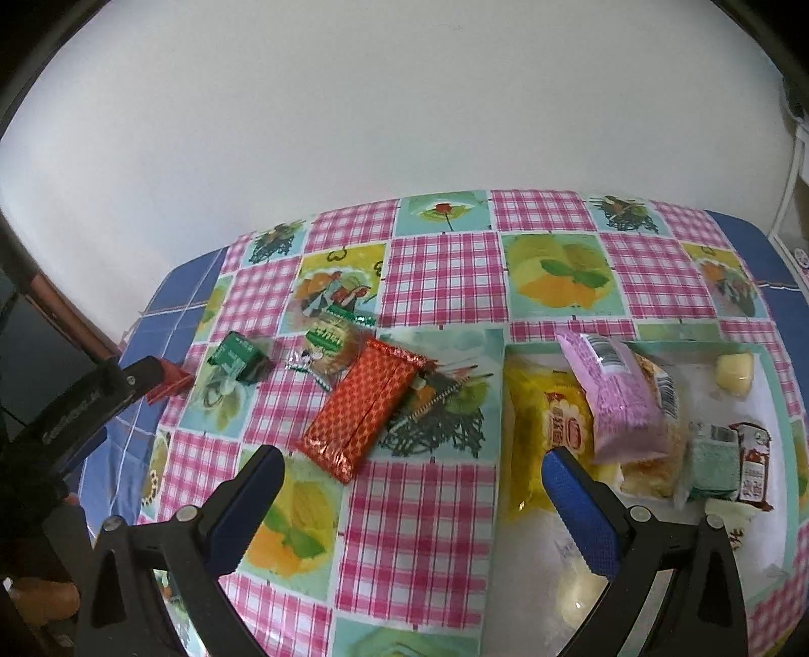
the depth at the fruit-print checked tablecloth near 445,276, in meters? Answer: 0.309 meters
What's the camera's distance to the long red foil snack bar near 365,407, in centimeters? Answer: 24.7 centimeters
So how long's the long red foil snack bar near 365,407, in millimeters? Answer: 122 millimeters
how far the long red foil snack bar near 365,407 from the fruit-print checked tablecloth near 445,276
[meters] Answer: 0.156 meters
